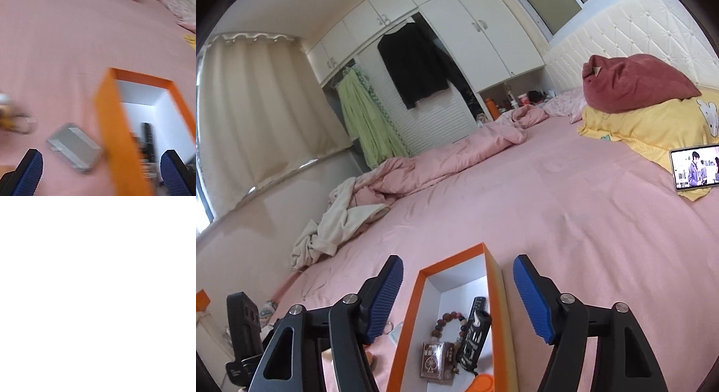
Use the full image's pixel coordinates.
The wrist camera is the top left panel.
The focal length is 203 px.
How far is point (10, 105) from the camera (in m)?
0.22
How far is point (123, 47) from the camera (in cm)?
49.7
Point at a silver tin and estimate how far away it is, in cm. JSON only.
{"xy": [73, 152], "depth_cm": 21.9}
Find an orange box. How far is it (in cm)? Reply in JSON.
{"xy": [114, 143], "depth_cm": 24.5}
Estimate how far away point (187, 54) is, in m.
0.70
